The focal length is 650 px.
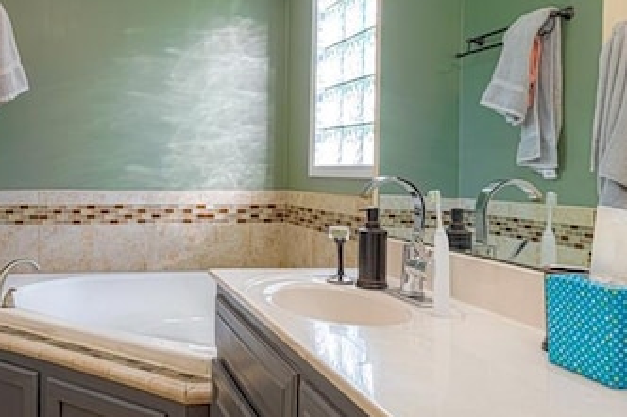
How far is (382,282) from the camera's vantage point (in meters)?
1.68

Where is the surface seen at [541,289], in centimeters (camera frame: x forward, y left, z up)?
(131, -42, -15)

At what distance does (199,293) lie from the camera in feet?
10.8

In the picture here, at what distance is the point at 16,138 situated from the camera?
3235 mm

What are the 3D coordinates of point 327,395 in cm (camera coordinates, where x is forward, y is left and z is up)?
(101, -2, -28)

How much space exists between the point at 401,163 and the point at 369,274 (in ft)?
1.34

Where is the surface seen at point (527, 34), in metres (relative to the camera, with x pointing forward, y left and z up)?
(1.49, -0.45, 0.38)

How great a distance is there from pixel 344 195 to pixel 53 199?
1554 millimetres

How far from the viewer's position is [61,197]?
3313 millimetres

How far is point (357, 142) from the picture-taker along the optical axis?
2.93 meters

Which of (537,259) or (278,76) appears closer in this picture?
(537,259)

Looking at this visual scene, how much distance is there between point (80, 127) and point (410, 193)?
2151 millimetres

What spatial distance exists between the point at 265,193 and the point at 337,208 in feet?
2.68

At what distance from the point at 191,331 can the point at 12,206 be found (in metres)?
1.14

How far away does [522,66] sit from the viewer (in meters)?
1.52

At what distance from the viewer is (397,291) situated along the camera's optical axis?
5.29 ft

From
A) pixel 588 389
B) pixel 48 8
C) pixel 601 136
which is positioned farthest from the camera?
pixel 48 8

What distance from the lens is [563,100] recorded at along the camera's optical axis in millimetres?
1373

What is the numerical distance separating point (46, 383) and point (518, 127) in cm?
166

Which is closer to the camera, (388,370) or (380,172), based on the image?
(388,370)

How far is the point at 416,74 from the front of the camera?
190 centimetres

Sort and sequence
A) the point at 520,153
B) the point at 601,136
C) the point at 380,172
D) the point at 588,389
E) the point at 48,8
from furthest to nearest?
the point at 48,8 → the point at 380,172 → the point at 520,153 → the point at 601,136 → the point at 588,389

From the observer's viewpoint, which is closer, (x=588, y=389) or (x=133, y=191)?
(x=588, y=389)
